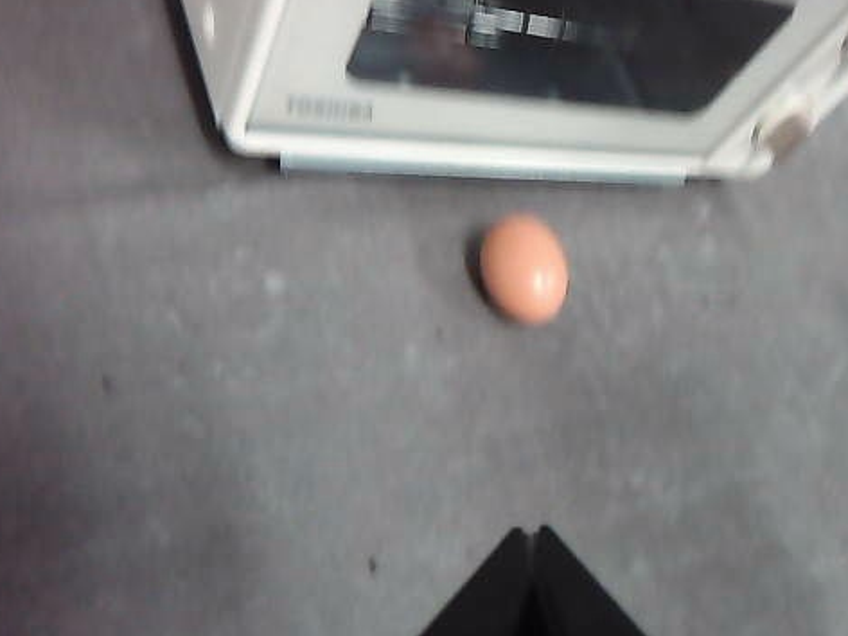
Tell me the gap between the fingertips and the toaster oven. I need it in m. Format: JSON

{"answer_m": 0.328}

Looking down the gripper's axis, how far ahead of the tips is the egg? I need it in m. Format: JSON

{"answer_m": 0.297}

How far is the egg displaced sideways from the gripper fingers? I need it in m. Format: JSON Use signs: + is right.

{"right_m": -0.007}

